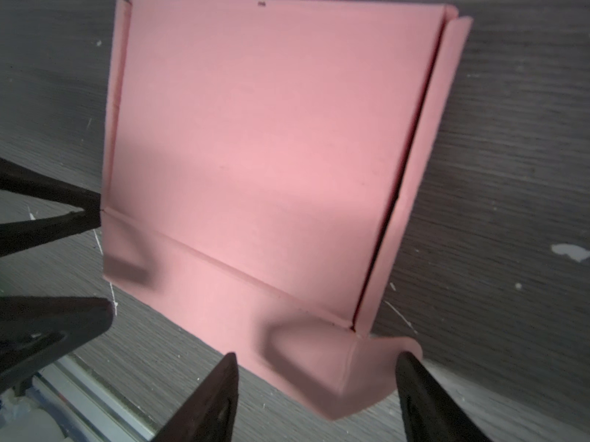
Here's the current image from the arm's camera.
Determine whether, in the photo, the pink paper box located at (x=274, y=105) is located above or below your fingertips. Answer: Above.
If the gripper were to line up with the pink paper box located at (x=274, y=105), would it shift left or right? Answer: left
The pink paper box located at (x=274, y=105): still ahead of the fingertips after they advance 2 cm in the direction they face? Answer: Yes.
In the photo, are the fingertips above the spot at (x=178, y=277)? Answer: No.
